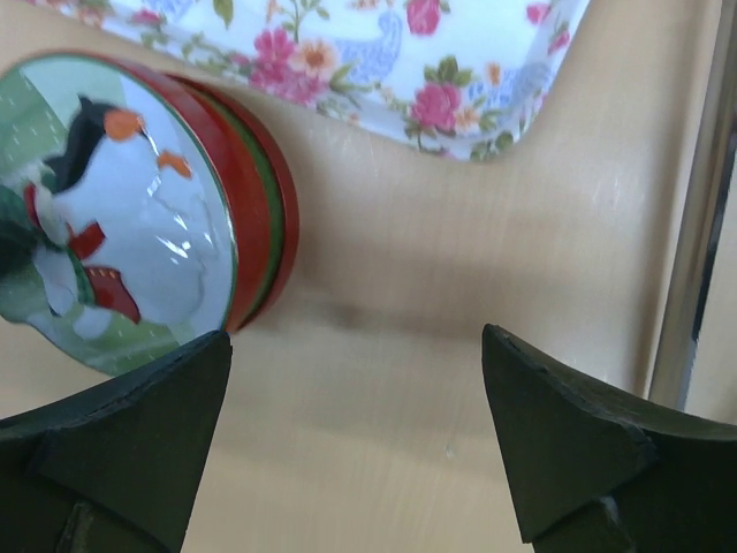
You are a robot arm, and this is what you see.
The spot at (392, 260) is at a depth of 179 millimeters.
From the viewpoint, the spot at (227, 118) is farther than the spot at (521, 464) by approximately 41 millimeters.
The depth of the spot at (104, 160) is 140 millimeters.
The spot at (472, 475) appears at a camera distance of 193 millimeters.
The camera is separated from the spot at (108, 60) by 131 millimeters.
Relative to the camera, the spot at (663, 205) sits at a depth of 154 millimeters.
